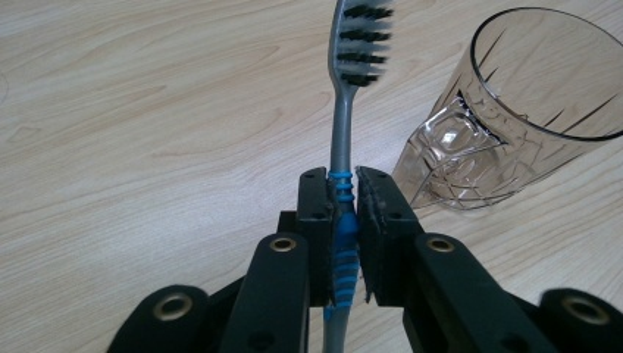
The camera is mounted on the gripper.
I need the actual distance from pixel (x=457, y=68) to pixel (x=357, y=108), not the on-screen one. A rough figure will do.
They're about 4 inches apart.
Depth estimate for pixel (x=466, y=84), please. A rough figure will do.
Its depth is about 6 inches.
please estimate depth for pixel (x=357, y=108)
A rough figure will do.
Estimated at 10 inches.
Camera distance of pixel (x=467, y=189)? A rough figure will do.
Its depth is about 7 inches.
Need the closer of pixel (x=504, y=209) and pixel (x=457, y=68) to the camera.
It looks like pixel (x=457, y=68) is nearer.
